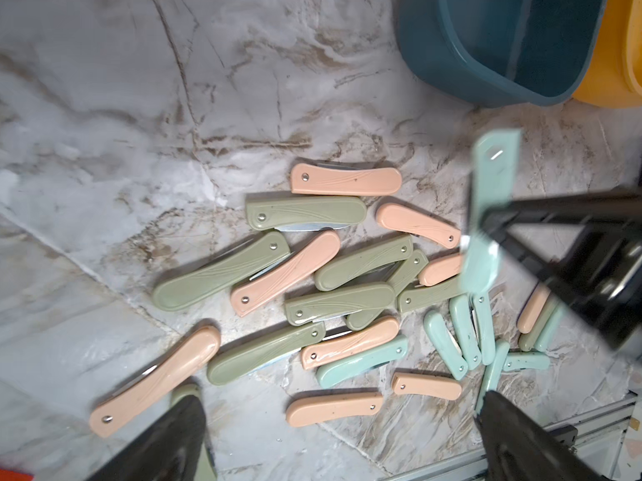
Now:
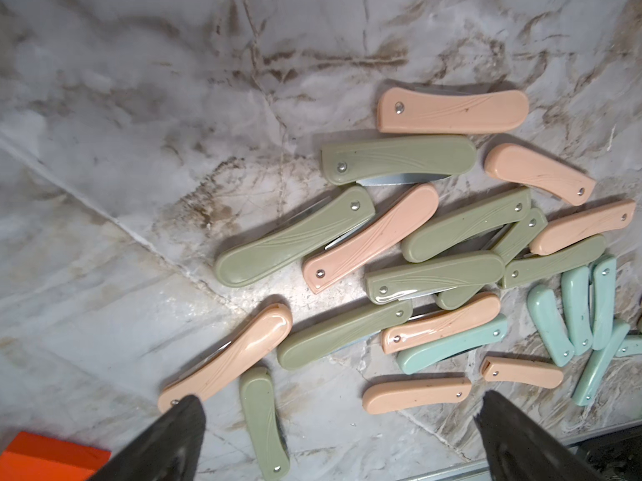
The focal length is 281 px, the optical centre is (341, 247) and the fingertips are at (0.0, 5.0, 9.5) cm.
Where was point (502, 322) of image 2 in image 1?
[402, 340]
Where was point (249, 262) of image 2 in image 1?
[183, 289]
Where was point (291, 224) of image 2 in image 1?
[221, 260]
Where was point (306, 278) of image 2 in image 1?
[233, 304]
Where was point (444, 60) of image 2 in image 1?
[339, 146]
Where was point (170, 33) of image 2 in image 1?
[130, 121]
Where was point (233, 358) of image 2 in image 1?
[165, 375]
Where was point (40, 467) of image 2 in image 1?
out of view
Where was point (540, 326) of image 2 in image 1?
[436, 344]
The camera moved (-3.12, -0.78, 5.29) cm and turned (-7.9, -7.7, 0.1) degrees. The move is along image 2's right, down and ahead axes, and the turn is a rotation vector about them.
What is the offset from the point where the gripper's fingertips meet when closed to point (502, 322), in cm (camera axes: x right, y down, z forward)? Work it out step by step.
Match in image 1: (402, 340)
Lens distortion: small
Without the rotation = (402, 340) rotated by (7.9, 7.7, -0.1) degrees = (440, 301)
Shift in x = 440 - 502 = -62 px
Pixels from centre = 440 - 341 = 99 px
Depth = (focal length × move right - pixels from centre × move ahead) / shift = (281 × (-3.12) - 99 × 5.29) / (-62) = (-876.72 - 523.71) / (-62) = -1400.43 / (-62) = 22.6 cm
Right of the camera ≈ 12.9 cm
Down from the camera ≈ 5.6 cm
Offset = (right, down, depth) - fingertips = (12.9, 5.6, 22.6) - (0.0, 5.0, 9.5) = (12.9, 0.6, 13.1) cm
Between the fingers? no
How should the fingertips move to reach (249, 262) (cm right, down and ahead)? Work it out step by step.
Match in image 1: (183, 289)
Lens distortion: small
Without the rotation = (183, 289) rotated by (7.9, 7.7, -0.1) degrees = (231, 249)
Shift in x = 231 - 249 = -18 px
Pixels from centre = 231 - 341 = -110 px
Depth = (focal length × move right - pixels from centre × move ahead) / shift = (281 × (-3.12) - (-110) × 5.29) / (-18) = (-876.72 - (-581.9)) / (-18) = -294.82 / (-18) = 16.4 cm
Right of the camera = (x - centre x) × depth / focal length = (249 - 341) × 16.4 / 281 = -5.4 cm
Down from the camera = (y - centre y) × depth / focal length = (262 - 247) × 16.4 / 281 = 0.9 cm
Offset = (right, down, depth) - fingertips = (-5.4, 0.9, 16.4) - (0.0, 5.0, 9.5) = (-5.4, -4.1, 6.9) cm
Between the fingers? no
